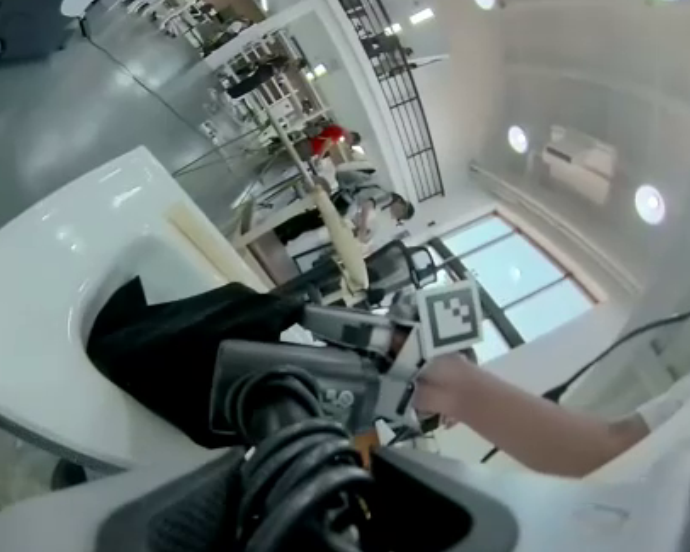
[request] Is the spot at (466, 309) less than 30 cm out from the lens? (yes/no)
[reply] Yes
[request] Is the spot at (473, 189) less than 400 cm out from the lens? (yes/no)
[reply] No
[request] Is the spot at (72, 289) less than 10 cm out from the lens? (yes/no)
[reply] No
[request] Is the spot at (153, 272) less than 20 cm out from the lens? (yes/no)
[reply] No
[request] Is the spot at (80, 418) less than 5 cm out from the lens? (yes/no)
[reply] No
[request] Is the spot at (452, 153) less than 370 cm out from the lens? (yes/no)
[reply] No
